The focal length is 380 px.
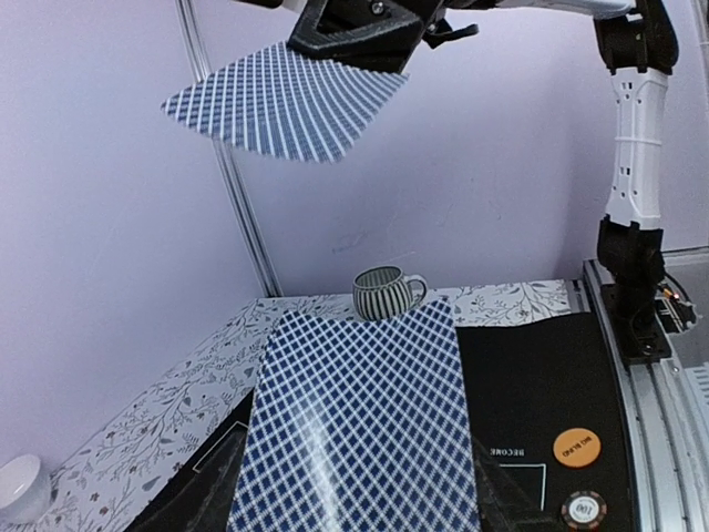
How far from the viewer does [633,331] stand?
1.286 feet

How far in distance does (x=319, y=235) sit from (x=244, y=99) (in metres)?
0.746

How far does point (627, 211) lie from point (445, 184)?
14.73 inches

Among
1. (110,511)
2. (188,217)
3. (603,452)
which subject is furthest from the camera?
(188,217)

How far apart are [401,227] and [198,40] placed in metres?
0.664

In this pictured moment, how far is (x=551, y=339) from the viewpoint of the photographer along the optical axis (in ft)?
1.503

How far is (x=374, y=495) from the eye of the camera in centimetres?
7.2

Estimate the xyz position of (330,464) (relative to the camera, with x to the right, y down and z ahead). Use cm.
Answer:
(-0.5, 4.8, 7.9)

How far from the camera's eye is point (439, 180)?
692mm

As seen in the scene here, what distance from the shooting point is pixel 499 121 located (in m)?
0.603

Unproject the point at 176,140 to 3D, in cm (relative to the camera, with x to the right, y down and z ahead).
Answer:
(-38.0, -26.3, 73.3)

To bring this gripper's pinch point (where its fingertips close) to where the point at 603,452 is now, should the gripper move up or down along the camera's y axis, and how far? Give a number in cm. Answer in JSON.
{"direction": "down", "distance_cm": 13.1}

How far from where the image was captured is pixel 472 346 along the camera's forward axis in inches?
20.04

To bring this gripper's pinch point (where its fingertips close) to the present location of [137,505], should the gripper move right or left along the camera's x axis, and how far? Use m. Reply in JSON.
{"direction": "left", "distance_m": 0.266}

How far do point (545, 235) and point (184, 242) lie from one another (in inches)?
28.51

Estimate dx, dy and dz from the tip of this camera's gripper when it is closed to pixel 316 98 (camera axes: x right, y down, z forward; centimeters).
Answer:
(-1.2, -10.7, 2.6)

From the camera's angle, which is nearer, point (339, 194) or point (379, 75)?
point (379, 75)

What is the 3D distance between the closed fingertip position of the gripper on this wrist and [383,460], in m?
0.017

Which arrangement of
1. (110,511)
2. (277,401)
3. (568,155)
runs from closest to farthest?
(277,401) → (110,511) → (568,155)

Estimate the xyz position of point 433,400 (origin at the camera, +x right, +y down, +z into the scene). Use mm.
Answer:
(21, 36, 91)

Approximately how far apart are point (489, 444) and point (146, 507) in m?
0.388

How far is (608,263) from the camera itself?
403 mm

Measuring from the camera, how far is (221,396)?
554 mm

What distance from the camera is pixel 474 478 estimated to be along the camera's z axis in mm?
70

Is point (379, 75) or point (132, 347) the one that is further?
point (132, 347)

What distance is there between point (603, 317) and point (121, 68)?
0.959 m
